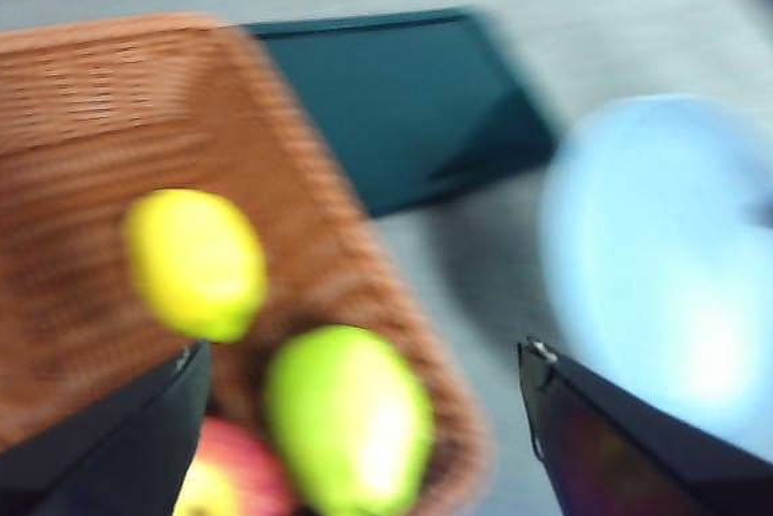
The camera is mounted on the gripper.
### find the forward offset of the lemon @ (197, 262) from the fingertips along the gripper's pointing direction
Approximately 14.5 cm

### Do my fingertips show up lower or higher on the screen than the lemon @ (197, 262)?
Lower

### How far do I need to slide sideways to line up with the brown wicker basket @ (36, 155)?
Left by 17.6 cm

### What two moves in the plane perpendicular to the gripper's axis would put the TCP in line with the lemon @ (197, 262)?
Left by 7.8 cm / down by 3.8 cm

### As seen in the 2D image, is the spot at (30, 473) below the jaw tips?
Yes

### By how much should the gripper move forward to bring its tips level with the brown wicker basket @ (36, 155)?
Approximately 20.7 cm

